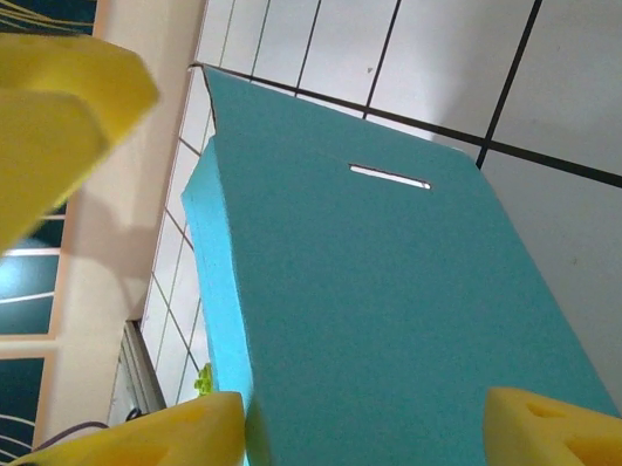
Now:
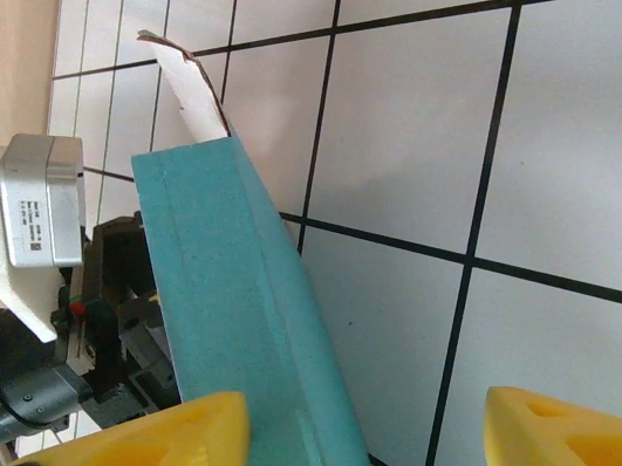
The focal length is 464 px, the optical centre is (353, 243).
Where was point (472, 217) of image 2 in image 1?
out of view
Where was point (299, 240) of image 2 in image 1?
[477, 162]
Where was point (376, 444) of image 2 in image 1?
hidden
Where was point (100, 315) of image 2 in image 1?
hidden
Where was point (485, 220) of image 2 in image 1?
out of view
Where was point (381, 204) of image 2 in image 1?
[604, 130]
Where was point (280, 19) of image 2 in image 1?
out of view
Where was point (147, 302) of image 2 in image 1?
hidden
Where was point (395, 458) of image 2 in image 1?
hidden
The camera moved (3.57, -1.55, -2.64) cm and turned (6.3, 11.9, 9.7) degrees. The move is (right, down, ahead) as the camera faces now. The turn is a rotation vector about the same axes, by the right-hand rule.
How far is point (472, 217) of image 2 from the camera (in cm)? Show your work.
In image 1: out of view, so can't triangulate
Estimated depth ~ 18.2 cm
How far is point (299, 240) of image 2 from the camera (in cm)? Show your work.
In image 1: (477, 162)
Lens distortion: small
With the camera's turn undone = (477, 162) rotated by (-6.3, -11.9, -9.7) degrees = (367, 205)
Parallax in x = 367 - 299 = 68 px
Pixels from centre = 367 - 353 = 14 px
Depth = (focal length * move right - pixels from centre * move ahead) / parallax = (464 * 3.57 - 14 * (-2.64)) / 68 = (1656.48 - (-36.96)) / 68 = 1693.44 / 68 = 24.9 cm
